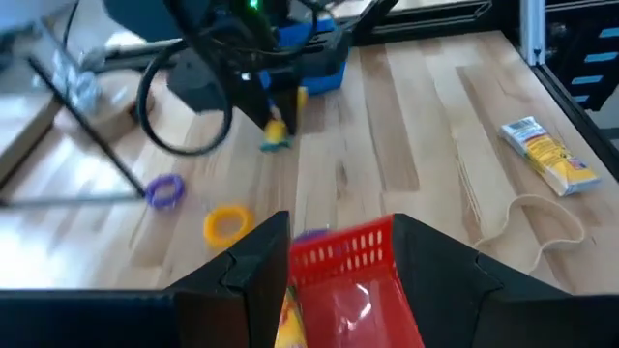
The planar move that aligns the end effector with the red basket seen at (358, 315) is 0.03 metres right and 0.14 metres down.
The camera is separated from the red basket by 0.25 metres.
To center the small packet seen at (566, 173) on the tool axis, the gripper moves 0.23 metres right and 0.04 metres down.
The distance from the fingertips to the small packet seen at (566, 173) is 0.29 metres.
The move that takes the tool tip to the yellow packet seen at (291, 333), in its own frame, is 0.02 metres left, 0.12 metres down and 0.07 metres forward.
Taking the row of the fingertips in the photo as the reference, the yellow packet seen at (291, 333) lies below it.
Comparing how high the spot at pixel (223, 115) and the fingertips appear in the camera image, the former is higher.
